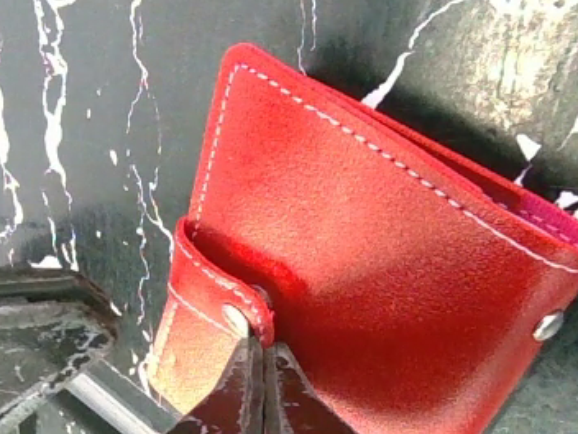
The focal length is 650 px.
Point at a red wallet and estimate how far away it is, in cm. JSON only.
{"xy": [416, 278], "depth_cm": 11.5}
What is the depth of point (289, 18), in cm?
13.5
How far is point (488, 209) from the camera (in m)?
0.103
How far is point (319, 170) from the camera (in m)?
0.120
